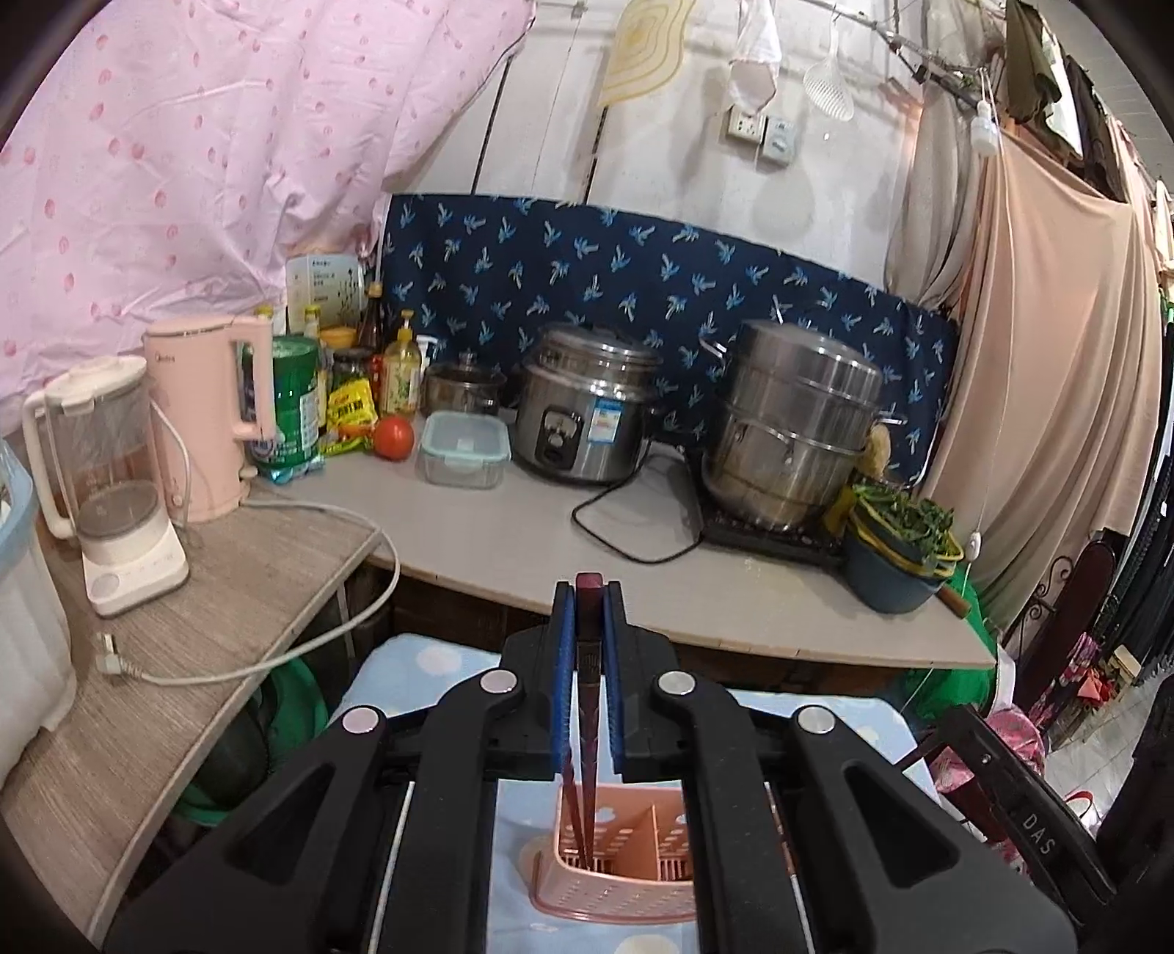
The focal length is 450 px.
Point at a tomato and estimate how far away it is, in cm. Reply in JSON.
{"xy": [393, 437], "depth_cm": 72.3}
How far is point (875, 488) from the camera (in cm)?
67.8
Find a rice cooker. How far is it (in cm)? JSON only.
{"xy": [580, 404], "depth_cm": 72.9}
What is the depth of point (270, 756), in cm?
42.8
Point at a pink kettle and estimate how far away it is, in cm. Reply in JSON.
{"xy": [205, 418], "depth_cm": 38.4}
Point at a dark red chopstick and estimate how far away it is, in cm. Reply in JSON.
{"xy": [588, 698], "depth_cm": 11.4}
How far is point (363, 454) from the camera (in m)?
0.734
